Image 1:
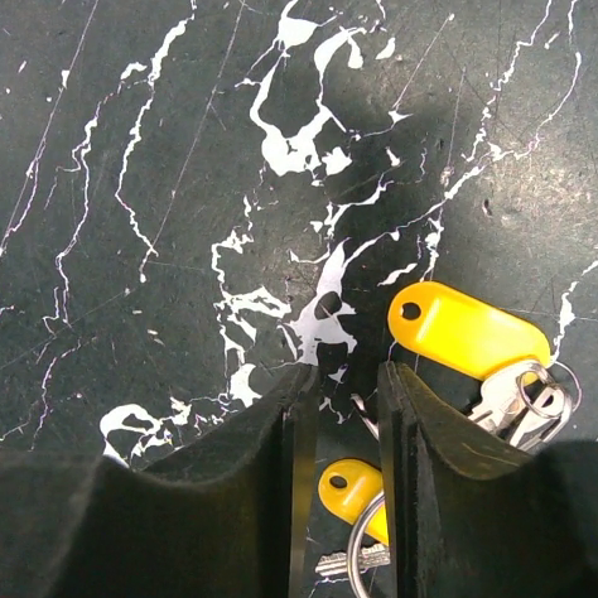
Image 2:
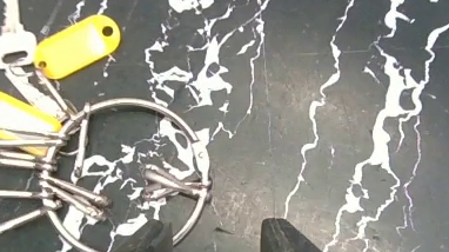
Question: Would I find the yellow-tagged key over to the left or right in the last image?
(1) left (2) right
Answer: 1

